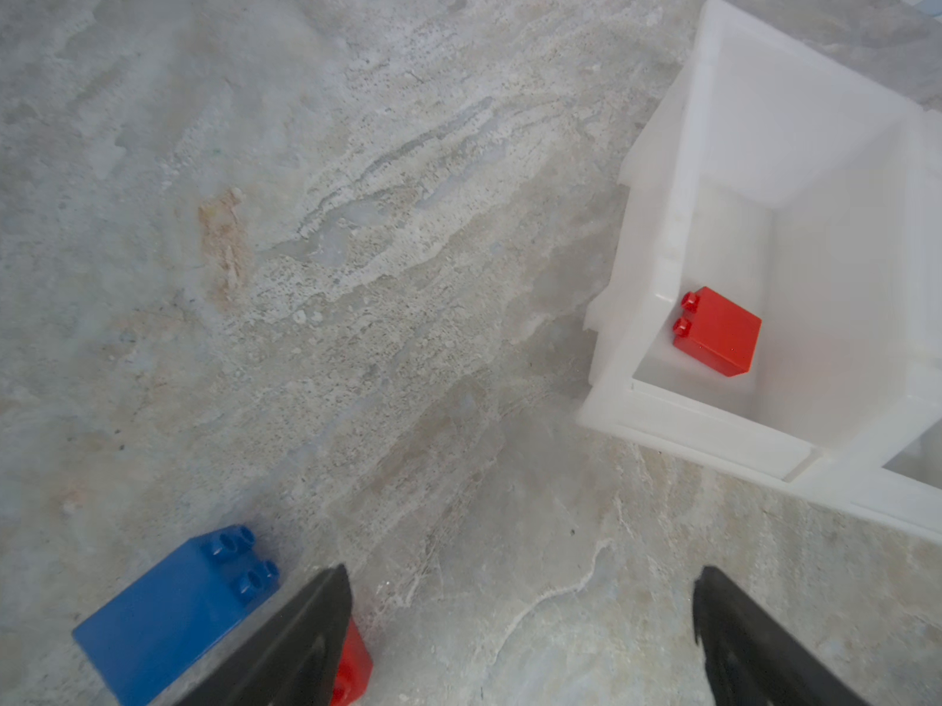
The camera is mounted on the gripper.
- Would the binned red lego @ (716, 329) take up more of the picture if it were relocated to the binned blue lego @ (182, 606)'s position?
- yes
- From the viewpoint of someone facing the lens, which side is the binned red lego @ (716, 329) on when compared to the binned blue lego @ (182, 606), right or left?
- left
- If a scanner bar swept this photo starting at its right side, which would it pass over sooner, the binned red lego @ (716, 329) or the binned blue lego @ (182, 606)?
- the binned red lego
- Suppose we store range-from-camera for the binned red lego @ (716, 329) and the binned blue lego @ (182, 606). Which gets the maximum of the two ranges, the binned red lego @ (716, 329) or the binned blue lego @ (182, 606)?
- the binned red lego
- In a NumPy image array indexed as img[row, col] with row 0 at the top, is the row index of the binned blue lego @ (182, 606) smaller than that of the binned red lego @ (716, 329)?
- no
